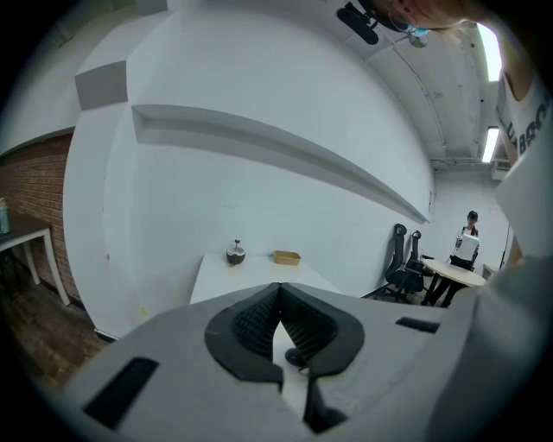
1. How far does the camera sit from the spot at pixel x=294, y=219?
88.1 centimetres.
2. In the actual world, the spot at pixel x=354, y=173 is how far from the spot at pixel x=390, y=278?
169.9 centimetres.
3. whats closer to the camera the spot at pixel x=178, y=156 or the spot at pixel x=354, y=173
The spot at pixel x=178, y=156.
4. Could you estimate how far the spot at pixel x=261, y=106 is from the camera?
54.4 centimetres.
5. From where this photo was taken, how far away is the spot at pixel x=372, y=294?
166.1 centimetres.
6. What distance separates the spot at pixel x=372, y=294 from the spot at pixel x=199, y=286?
240.7 centimetres.
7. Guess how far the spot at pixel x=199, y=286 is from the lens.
41.6 centimetres.
